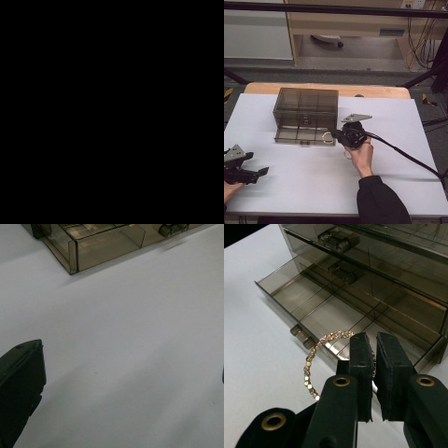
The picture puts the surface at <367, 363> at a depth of 77 millimetres.
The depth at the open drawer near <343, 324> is 232 millimetres.
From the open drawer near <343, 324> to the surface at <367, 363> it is 157 millimetres.
